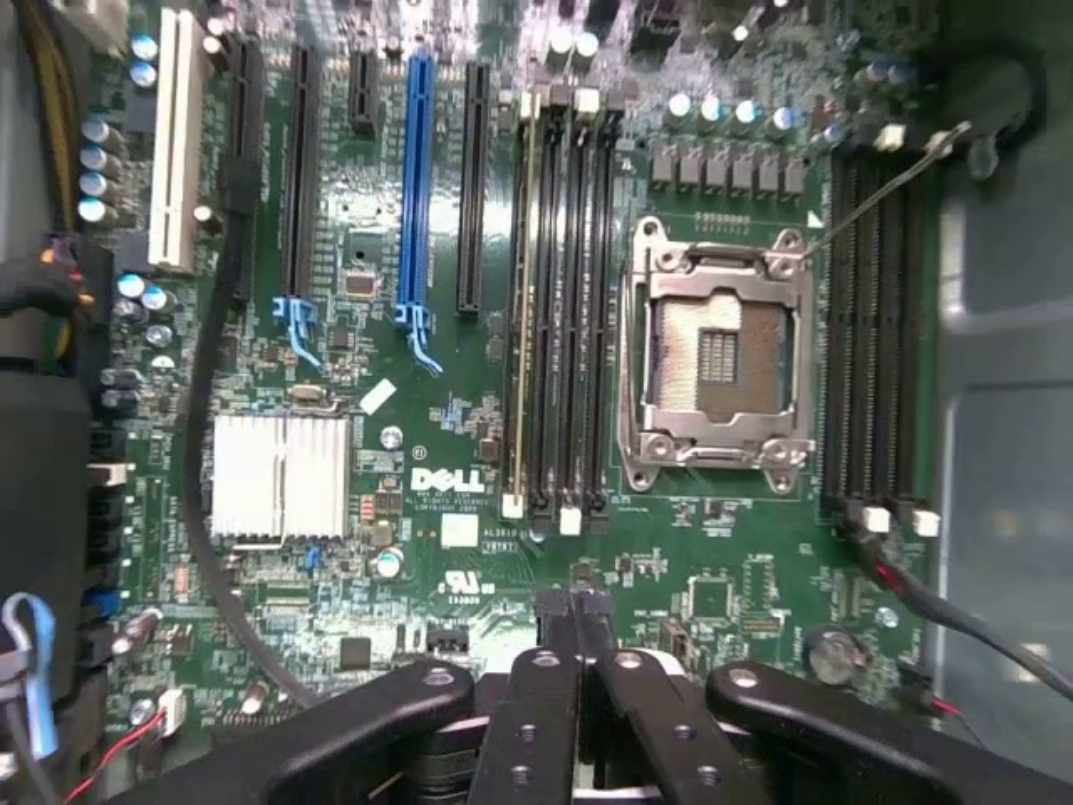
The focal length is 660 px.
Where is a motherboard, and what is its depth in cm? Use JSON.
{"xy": [545, 347], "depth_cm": 24.3}
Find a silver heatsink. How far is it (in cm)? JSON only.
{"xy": [280, 468], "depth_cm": 22.6}
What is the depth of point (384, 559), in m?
0.236
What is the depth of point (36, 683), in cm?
14.4
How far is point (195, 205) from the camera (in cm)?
22.8
